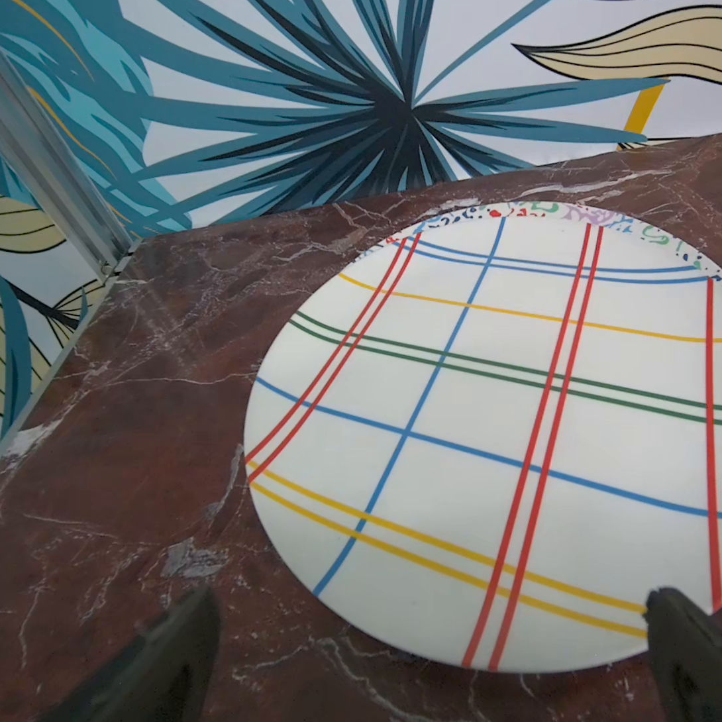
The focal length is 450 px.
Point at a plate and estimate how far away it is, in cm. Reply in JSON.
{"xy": [480, 501], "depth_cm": 18.5}
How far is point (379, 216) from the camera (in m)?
0.38
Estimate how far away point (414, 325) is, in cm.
26.7
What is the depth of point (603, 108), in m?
0.40
